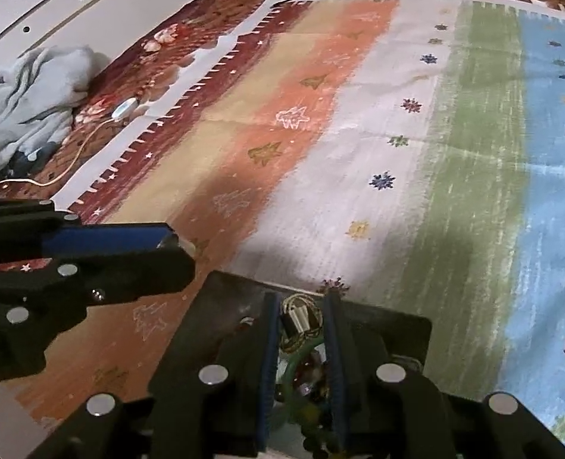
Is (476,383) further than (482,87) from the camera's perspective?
No

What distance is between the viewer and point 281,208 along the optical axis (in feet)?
1.093

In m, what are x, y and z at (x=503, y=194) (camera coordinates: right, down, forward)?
(0.192, -0.029, 0.276)

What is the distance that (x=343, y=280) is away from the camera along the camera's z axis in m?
0.275

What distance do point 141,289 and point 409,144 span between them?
0.301 metres

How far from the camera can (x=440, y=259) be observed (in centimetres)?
26.1

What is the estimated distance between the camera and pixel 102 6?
0.717 metres

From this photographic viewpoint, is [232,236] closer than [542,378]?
No

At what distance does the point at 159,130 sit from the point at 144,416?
1.545 feet

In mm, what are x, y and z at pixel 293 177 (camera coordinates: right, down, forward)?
(10, -51, 354)

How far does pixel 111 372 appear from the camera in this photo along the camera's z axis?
0.268 metres

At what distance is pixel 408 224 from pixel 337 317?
8.03 inches

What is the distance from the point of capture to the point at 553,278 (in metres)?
0.219

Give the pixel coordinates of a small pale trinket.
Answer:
(297, 317)

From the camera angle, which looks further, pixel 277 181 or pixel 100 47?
pixel 100 47

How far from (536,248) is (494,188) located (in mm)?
70

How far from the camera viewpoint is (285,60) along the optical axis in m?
0.511

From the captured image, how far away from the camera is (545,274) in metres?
0.223
